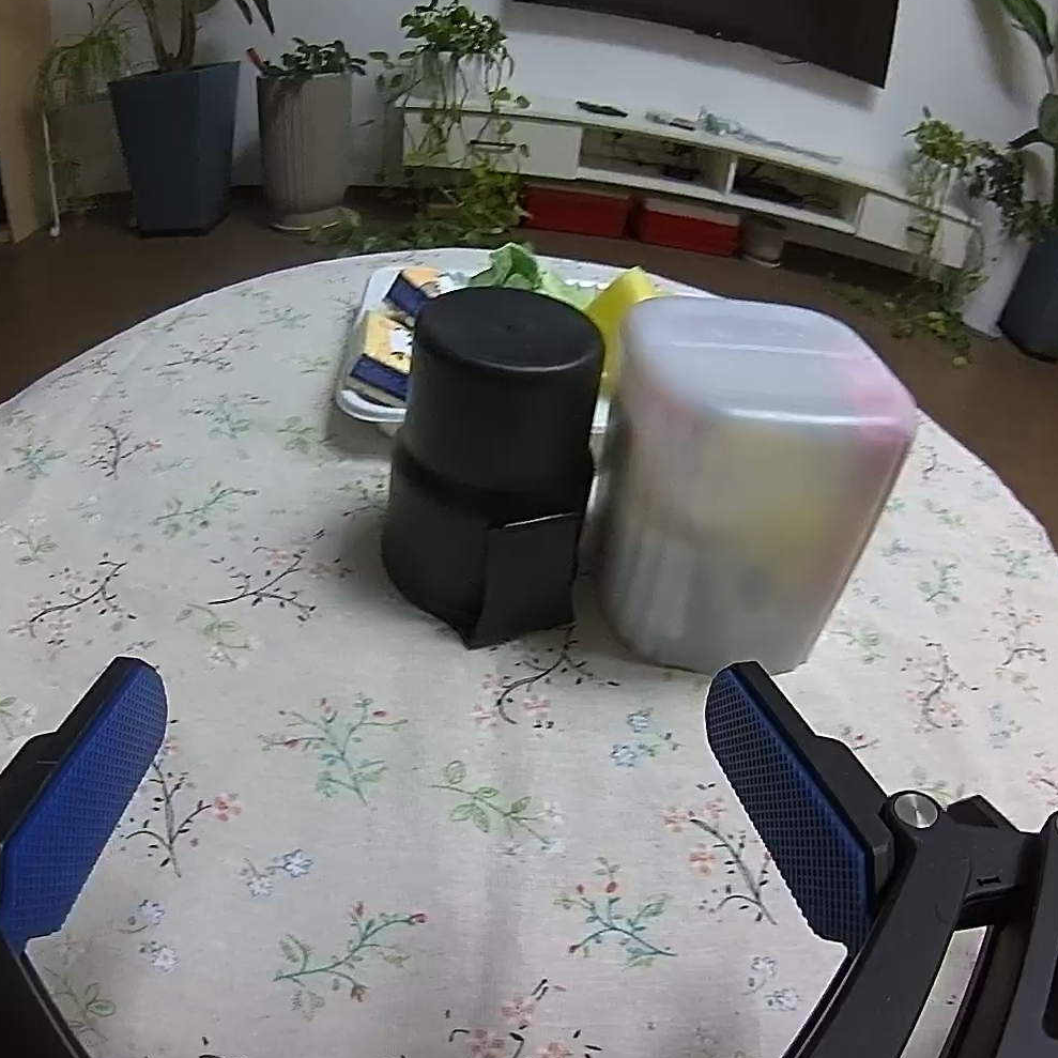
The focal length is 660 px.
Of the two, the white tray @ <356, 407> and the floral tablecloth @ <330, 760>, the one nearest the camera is the floral tablecloth.
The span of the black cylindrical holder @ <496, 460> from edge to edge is 7 centimeters.
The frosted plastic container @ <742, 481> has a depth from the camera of 19 centimeters.
